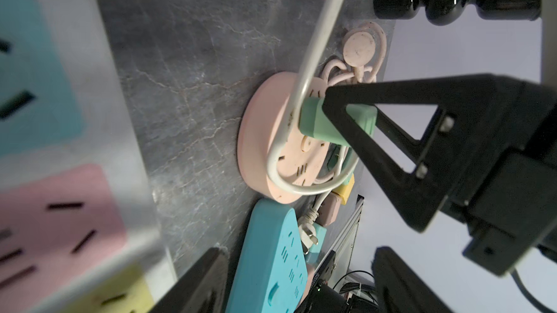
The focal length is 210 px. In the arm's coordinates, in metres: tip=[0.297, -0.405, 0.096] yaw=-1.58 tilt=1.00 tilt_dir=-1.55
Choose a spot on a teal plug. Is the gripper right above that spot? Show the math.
Teal plug: pixel (317, 128)
Spot straight below the gripper: (195, 196)
Error right in the picture ≈ 0.068 m
Error up in the picture ≈ 0.030 m
Picture right, in the arm's axes = (cos(yaw), sin(yaw)) = (cos(-1.58), sin(-1.58)) = (-0.009, -1.000)
Picture up, in the arm's axes = (-sin(yaw), cos(yaw)) = (1.000, -0.009)
Move = error right × picture right + error up × picture up = 0.068 × (-0.009, -1.000) + 0.030 × (1.000, -0.009) = (0.029, -0.068) m
Goal = tip + move = (0.297, -0.405) + (0.029, -0.068) = (0.326, -0.473) m
Distance to move = √(0.029² + (-0.068)²) = 0.074 m
Lined up (within 0.02 m)? 0.074 ≥ 0.02, so no
